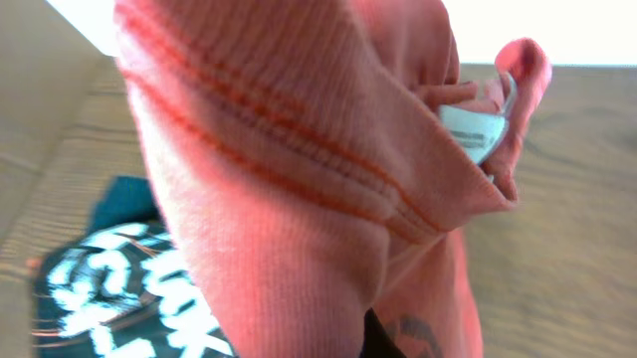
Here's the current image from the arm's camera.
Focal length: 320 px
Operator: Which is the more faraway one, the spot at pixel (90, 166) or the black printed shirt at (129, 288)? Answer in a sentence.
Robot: Of the spot at pixel (90, 166) and the black printed shirt at (129, 288), the camera is farther from the spot at pixel (90, 166).
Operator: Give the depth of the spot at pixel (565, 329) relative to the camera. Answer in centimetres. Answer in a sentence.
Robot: The distance between the lens and the spot at pixel (565, 329) is 27.5 cm.
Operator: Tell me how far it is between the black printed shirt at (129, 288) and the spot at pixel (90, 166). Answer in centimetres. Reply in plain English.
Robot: Straight-line distance, the black printed shirt at (129, 288) to the spot at pixel (90, 166): 30.5 cm.
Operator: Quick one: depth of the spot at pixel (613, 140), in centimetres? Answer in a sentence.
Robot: From where the picture was taken, the spot at pixel (613, 140) is about 33.0 cm away.
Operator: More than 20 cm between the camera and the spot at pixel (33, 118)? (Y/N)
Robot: Y.
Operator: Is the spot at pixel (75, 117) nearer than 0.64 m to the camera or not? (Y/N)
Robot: Y.
